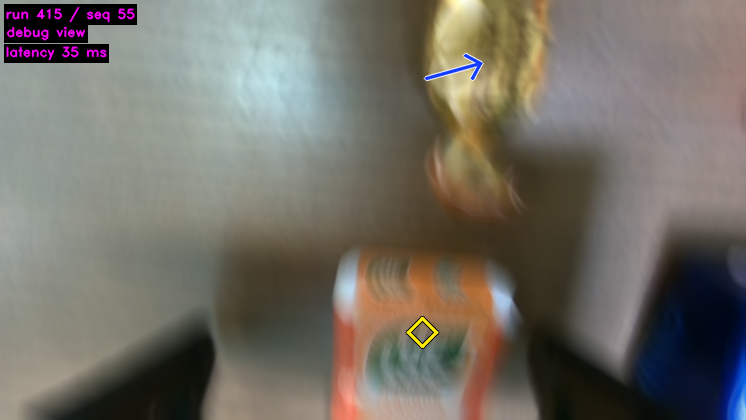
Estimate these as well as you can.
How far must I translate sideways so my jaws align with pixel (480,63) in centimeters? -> 2.0 centimeters right
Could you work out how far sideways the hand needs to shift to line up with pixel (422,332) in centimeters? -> 1.3 centimeters right
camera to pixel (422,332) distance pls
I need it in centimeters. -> 8.2 centimeters
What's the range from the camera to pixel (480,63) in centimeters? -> 6.8 centimeters
